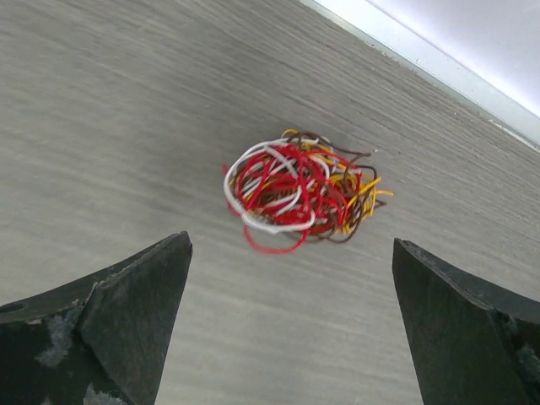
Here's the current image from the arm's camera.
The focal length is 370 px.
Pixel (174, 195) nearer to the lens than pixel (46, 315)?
Nope
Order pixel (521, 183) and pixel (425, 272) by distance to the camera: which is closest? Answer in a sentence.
That's pixel (425, 272).
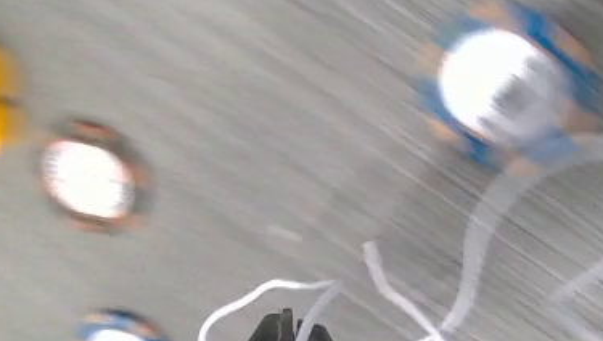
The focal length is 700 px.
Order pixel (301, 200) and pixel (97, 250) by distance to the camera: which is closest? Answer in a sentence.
That's pixel (301, 200).
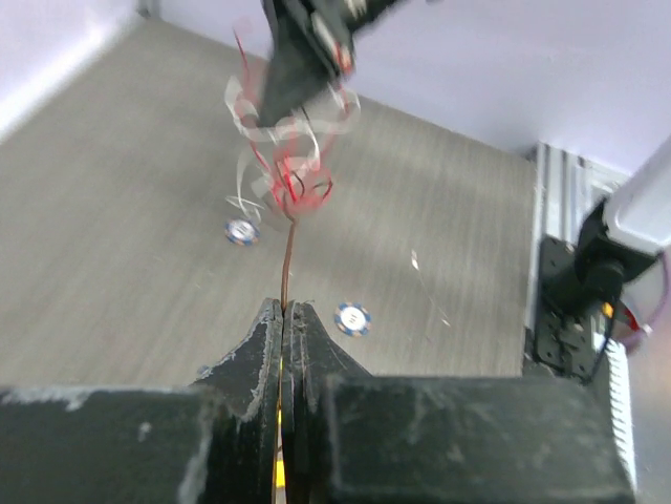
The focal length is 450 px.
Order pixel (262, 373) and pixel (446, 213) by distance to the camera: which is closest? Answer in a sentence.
That's pixel (262, 373).
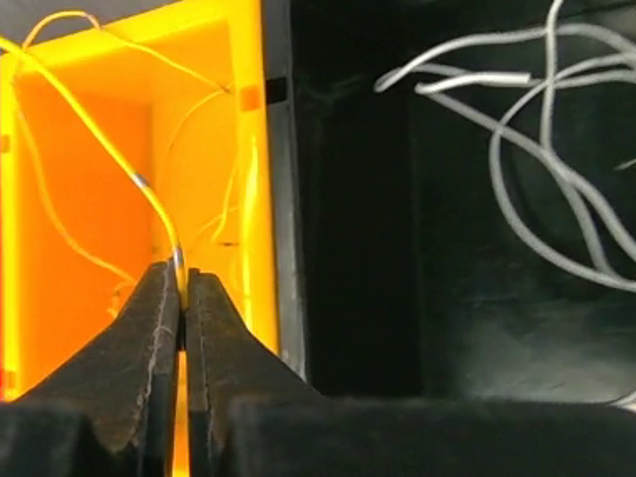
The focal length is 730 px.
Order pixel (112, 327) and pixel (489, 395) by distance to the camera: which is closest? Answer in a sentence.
That's pixel (112, 327).
